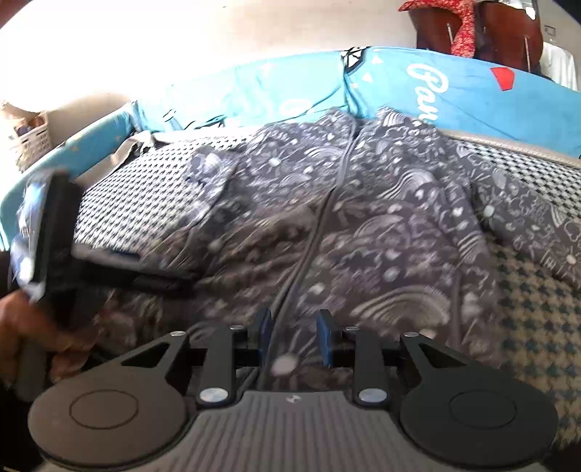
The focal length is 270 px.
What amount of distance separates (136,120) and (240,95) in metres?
0.395

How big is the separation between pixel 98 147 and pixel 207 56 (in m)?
0.592

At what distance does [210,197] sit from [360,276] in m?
0.230

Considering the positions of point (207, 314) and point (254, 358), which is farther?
point (207, 314)

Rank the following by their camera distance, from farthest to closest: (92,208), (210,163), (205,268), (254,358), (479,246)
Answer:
(92,208), (210,163), (205,268), (479,246), (254,358)

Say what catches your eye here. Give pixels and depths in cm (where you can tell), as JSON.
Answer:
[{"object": "plain pale wall", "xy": [218, 36], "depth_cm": 81.4}, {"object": "white woven basket", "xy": [31, 145]}]

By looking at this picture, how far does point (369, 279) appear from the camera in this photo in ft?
0.697

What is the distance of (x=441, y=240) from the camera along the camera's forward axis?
0.216m

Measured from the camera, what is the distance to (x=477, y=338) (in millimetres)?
148

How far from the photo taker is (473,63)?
36.4 cm

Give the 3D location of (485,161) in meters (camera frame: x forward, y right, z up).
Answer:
(0.317, 0.291, 0.135)

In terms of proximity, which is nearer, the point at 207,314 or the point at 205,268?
the point at 207,314

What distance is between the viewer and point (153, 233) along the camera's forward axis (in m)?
0.354

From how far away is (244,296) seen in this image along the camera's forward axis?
221mm

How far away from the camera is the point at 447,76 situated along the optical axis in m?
0.397

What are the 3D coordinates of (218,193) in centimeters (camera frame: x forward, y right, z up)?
(34.9, -10.0, 7.7)

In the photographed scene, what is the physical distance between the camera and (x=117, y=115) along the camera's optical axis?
2.106 ft

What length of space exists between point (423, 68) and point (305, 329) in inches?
21.42
